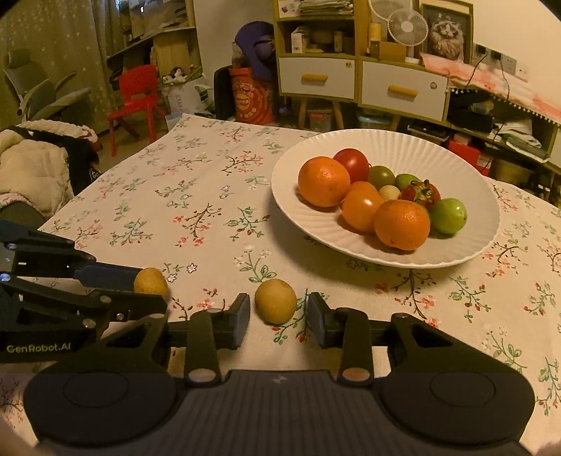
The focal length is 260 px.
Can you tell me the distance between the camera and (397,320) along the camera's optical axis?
8.0cm

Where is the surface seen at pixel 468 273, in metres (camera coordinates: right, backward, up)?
(0.125, -0.138, -0.022)

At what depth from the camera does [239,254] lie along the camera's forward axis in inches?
6.68

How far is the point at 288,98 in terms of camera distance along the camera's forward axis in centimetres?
96.7

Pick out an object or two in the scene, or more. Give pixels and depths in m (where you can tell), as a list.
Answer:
- red chair (135, 95): 1.066 m
- coat-covered seat (32, 168)

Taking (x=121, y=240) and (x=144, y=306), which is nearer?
(x=144, y=306)

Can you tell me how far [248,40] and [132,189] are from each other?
94.3 centimetres

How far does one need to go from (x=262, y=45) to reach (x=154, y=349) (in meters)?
1.107

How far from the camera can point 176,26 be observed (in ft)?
3.203

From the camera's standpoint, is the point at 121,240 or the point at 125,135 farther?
the point at 125,135

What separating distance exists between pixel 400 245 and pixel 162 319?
0.368ft

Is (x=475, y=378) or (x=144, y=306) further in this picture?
(x=144, y=306)

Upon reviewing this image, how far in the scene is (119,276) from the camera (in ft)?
0.434

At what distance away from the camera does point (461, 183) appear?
17.2 centimetres

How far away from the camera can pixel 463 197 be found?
16.5 cm

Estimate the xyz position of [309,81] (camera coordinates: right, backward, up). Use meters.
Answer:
(0.110, -0.828, 0.577)

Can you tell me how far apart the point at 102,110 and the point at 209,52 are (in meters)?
0.847

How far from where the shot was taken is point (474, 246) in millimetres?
114
